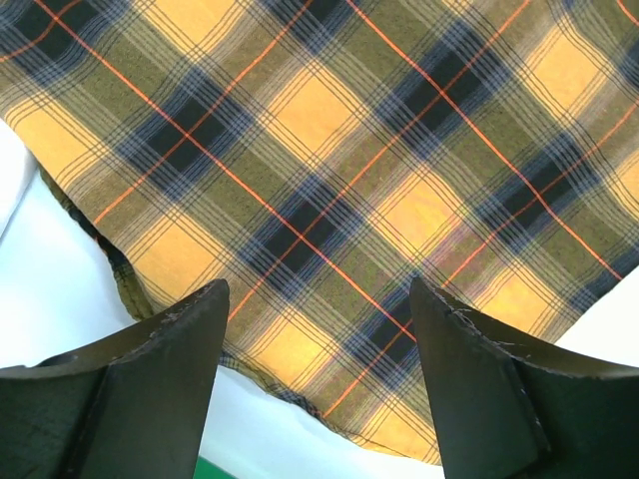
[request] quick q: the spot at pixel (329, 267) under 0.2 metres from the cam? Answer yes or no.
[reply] no
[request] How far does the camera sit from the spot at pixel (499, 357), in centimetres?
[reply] 7.7 centimetres
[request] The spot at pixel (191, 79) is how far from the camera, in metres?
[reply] 0.249 metres
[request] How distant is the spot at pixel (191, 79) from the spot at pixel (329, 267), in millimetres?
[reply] 152 millimetres
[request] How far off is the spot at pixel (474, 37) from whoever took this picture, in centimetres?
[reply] 25.6 centimetres
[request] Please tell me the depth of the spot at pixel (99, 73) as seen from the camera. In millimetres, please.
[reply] 245 millimetres
